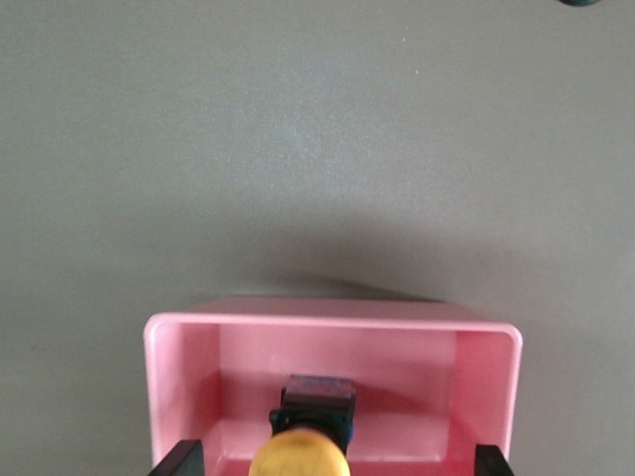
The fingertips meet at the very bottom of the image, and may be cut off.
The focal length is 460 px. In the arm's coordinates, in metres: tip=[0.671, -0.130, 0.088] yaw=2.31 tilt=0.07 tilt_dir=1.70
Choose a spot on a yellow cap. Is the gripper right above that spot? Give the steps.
Yellow cap: pixel (300, 470)
Where the gripper would land: (343, 374)
Offset right in the picture: about -0.016 m
Offset up in the picture: about -0.010 m
Picture right, in the arm's axes = (cos(yaw), sin(yaw)) = (cos(2.31), sin(2.31)) = (-0.674, 0.739)
Picture up, in the arm's axes = (-sin(yaw), cos(yaw)) = (-0.739, -0.674)
Move = offset right * picture right + offset up * picture up = -0.016 * (-0.674, 0.739) + (-0.010) * (-0.739, -0.674) = (0.018, -0.005) m
New position = tip + move = (0.671, -0.130) + (0.018, -0.005) = (0.689, -0.135) m
Distance to move = sqrt(0.018^2 + (-0.005)^2) = 0.019 m
Lined up (within 0.02 m)? 0.019 < 0.02, so yes
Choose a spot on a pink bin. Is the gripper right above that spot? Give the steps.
Pink bin: pixel (433, 368)
Where the gripper would land: (343, 374)
Offset right in the picture: about 0.050 m
Offset up in the picture: about 0.001 m
Picture right, in the arm's axes = (cos(yaw), sin(yaw)) = (cos(2.31), sin(2.31)) = (-0.674, 0.739)
Picture up, in the arm's axes = (-sin(yaw), cos(yaw)) = (-0.739, -0.674)
Move = offset right * picture right + offset up * picture up = 0.050 * (-0.674, 0.739) + 0.001 * (-0.739, -0.674) = (-0.034, 0.036) m
New position = tip + move = (0.671, -0.130) + (-0.034, 0.036) = (0.637, -0.094) m
Distance to move = sqrt((-0.034)^2 + 0.036^2) = 0.050 m
Lined up (within 0.02 m)? 0.050 >= 0.02, so no
